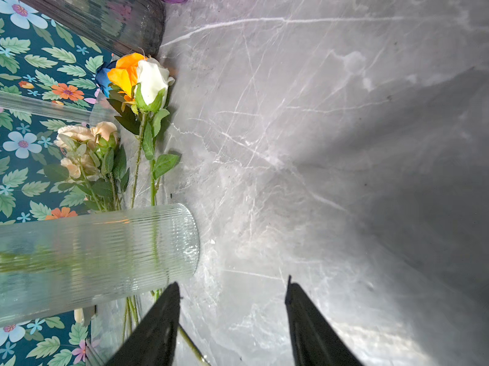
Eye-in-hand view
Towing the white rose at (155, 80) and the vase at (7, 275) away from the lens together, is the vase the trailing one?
Yes.
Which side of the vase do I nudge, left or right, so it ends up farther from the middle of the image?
Right.
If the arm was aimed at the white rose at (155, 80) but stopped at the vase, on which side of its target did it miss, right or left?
Left.
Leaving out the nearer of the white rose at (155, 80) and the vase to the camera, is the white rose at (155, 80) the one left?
Yes.
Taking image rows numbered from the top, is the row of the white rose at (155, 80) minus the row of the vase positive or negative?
Negative.
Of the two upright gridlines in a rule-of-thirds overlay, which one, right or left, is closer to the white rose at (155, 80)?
Left.
